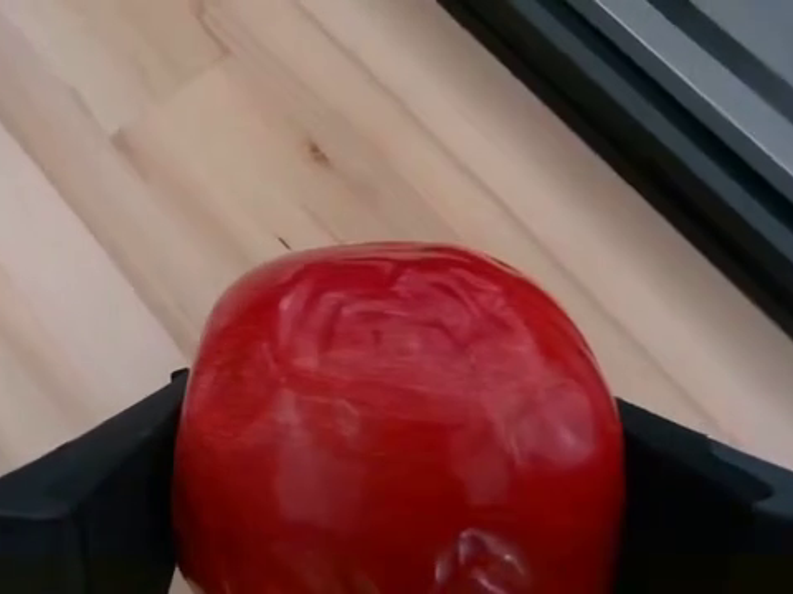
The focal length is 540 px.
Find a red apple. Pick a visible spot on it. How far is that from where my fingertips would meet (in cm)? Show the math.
Where the fingertips would meet: at (383, 391), depth ≈ 10.9 cm
Red apple: at (400, 454), depth ≈ 6.8 cm
Forward = object depth - fingertip depth = 6.8 - 10.9 = -4.1 cm
Right of the fingertips ≈ -0.2 cm
Down from the fingertips ≈ 0.1 cm
Distance = √(forward² + right² + down²) = √((-4.1)² + (-0.2)² + 0.1²) = 4.1 cm
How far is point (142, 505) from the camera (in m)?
0.07
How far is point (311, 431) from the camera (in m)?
0.07
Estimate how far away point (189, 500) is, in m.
0.07
